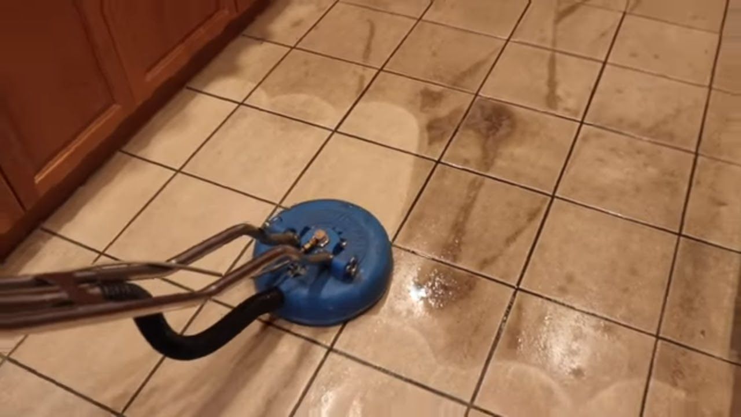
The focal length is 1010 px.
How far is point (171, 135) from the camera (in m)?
2.698
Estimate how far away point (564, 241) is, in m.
2.400
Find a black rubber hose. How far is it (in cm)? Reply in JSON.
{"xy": [201, 339], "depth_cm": 203.1}
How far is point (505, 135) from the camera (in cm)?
265.3
